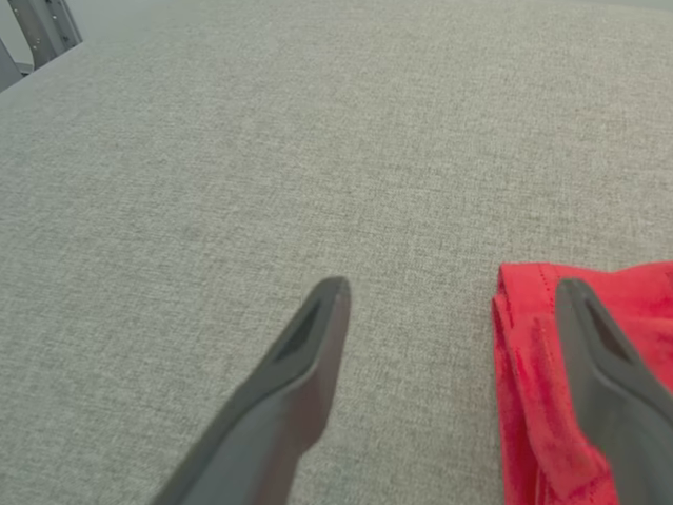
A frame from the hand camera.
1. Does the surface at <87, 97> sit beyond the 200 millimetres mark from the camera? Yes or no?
Yes.
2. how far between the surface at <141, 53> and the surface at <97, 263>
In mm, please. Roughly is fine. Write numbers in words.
One hundred ninety-four millimetres.
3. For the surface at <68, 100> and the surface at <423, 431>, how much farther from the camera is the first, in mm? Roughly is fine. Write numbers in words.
One hundred sixty-five millimetres.
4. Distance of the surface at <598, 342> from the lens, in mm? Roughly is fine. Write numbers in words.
Seventy-nine millimetres.
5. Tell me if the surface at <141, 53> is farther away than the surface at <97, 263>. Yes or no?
Yes.
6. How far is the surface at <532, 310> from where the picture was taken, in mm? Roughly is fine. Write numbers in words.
One hundred forty-nine millimetres.
